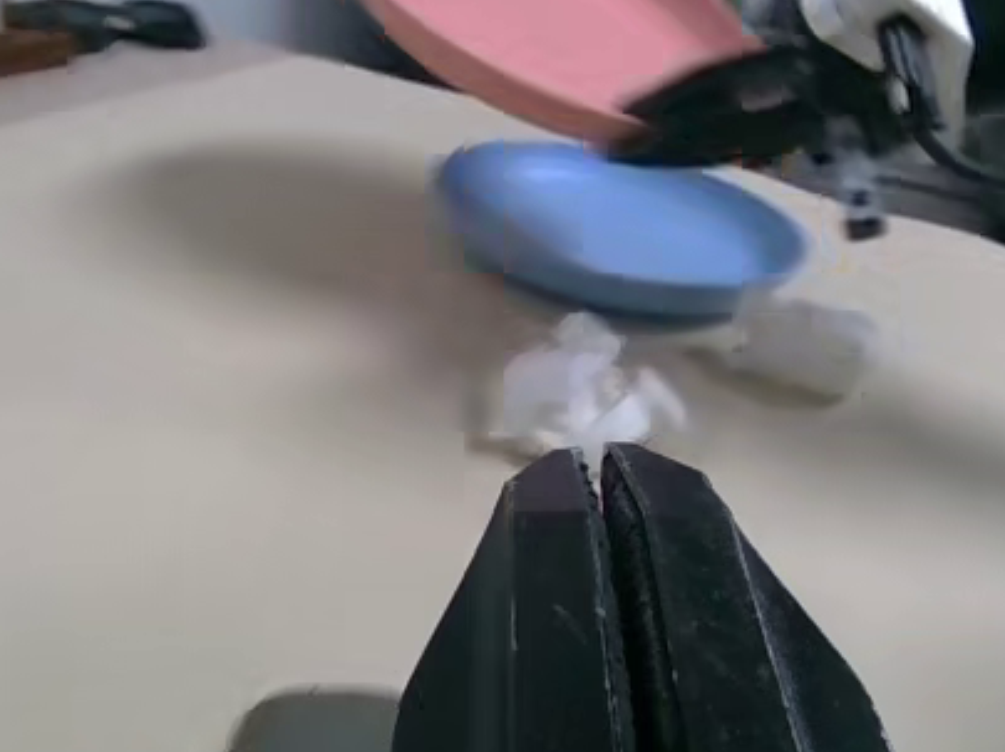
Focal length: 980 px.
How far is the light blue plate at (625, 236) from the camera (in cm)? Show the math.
Actual size ≈ 17.3 cm
Endpoints: (440, 197), (792, 272)
Size in pixels = √((792 − 440)² + (272 − 197)²) = 360 px
Distance = focal length × actual size / size in pixels = 980 × 17.3 / 360 = 47.1 cm
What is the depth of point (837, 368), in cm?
39.1
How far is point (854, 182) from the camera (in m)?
0.317
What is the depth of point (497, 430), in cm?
32.7
